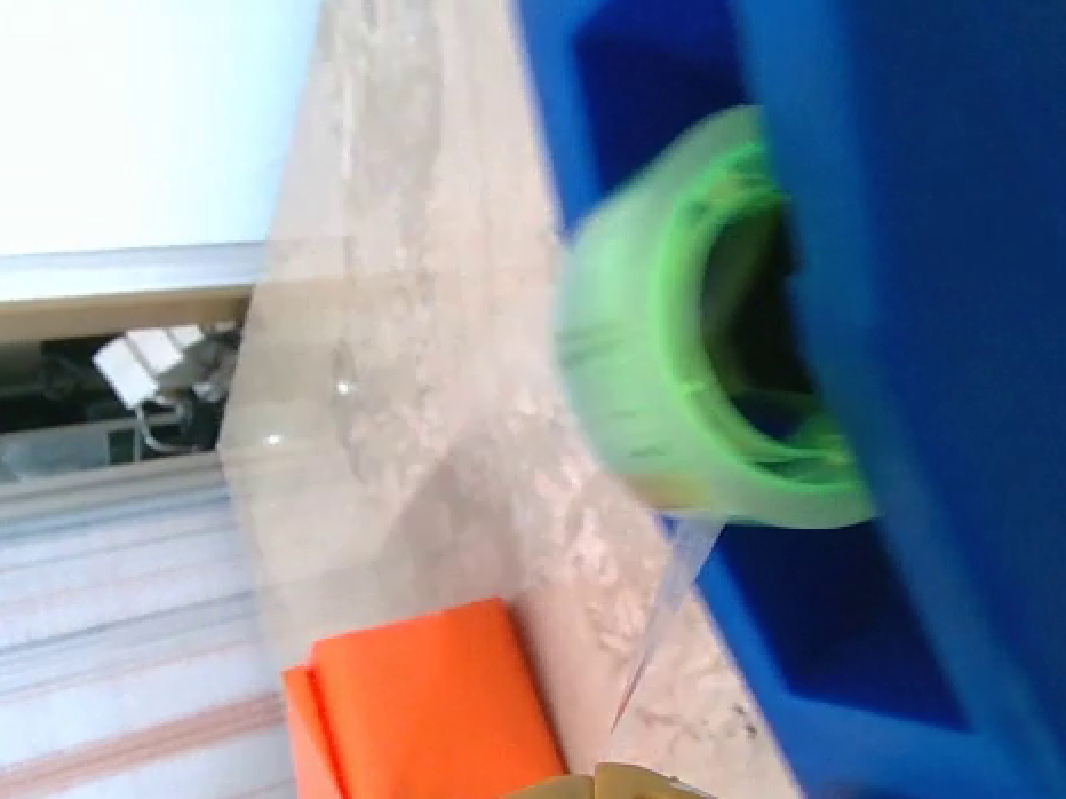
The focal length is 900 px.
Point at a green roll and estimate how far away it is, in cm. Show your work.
Position in the image: (669, 335)
Edges: (642, 173), (741, 524)
Size in the image = √((741 - 642)² + (524 - 173)²) = 365 px
True size ≈ 3.7 cm
Distance from the camera = focal length × true size / size in the image = 900 × 3.7 / 365 = 9.1 cm
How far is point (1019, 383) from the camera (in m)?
0.08
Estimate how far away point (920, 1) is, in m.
0.08
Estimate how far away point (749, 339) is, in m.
0.09
